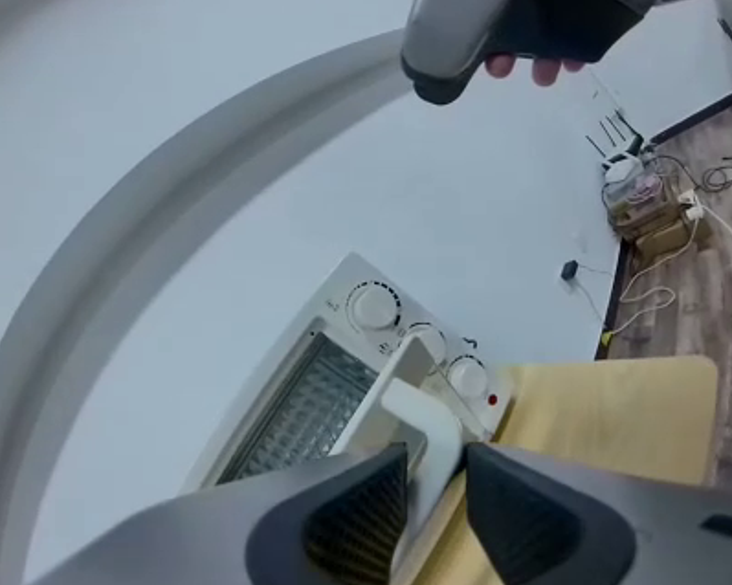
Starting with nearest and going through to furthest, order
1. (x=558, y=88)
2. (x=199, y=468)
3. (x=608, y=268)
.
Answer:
(x=199, y=468) → (x=608, y=268) → (x=558, y=88)

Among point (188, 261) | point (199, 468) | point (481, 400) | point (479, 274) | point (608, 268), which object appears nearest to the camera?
point (199, 468)

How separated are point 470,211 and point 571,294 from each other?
1.770 ft

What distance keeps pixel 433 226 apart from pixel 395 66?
73.5 cm

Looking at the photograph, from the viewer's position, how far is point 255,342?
63.3 centimetres

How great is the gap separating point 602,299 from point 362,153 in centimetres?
116.1

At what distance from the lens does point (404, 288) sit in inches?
29.23

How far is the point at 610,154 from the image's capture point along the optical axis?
1.14 metres

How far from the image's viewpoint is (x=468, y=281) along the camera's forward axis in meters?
0.79

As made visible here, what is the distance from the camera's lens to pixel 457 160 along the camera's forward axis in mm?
901

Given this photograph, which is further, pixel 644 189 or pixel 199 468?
pixel 644 189

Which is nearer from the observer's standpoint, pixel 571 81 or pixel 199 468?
pixel 199 468

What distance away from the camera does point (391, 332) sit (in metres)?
0.27

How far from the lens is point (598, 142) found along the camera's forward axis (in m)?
1.23

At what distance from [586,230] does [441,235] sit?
82.5 centimetres

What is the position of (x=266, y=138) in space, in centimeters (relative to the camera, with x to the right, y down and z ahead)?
(-29.9, -43.8, 76.0)

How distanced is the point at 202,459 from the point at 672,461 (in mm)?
373

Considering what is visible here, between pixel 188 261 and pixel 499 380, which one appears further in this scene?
pixel 188 261

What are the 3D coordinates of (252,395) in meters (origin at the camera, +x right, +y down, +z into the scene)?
(-0.098, 0.084, 0.227)

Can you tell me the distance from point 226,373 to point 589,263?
138.8 cm

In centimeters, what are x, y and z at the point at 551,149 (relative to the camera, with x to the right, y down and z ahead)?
(87.0, -73.5, 108.3)

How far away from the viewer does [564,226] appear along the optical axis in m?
0.97

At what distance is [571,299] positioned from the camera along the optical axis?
88.9cm
